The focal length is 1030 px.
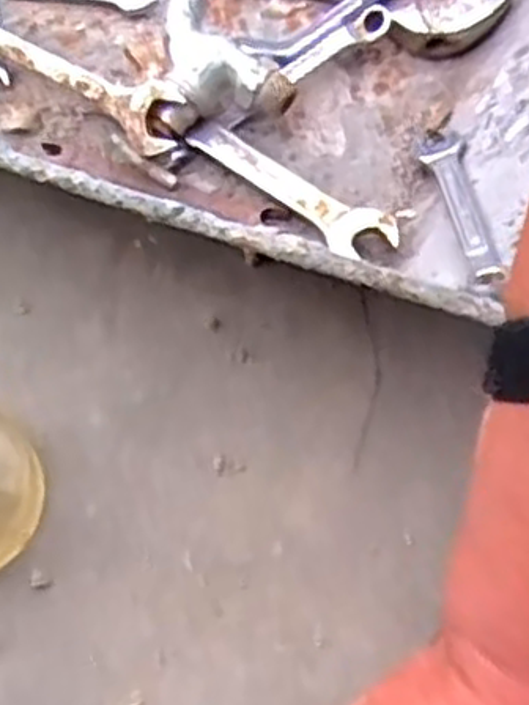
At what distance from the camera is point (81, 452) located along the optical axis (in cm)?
47.9

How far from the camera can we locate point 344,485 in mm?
483

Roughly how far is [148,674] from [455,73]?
13.31 inches

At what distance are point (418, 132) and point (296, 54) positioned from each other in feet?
0.240

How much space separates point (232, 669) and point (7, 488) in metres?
0.130

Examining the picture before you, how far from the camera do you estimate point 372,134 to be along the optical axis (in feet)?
1.756

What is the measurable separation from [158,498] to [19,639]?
0.288 ft

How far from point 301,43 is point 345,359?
0.546ft

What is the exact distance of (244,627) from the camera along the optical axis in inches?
17.99

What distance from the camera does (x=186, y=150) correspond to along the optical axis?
51.8cm

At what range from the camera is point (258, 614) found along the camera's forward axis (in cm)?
45.9

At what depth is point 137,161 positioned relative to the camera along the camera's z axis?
509mm

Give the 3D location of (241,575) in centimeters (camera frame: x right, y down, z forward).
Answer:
(-1.0, 10.2, 46.3)

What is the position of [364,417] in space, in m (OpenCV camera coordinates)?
(0.048, 0.032, 0.500)

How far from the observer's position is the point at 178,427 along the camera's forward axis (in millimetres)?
496

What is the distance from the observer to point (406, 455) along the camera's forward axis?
0.487 metres

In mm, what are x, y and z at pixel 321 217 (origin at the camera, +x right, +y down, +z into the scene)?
(28, -64, 503)
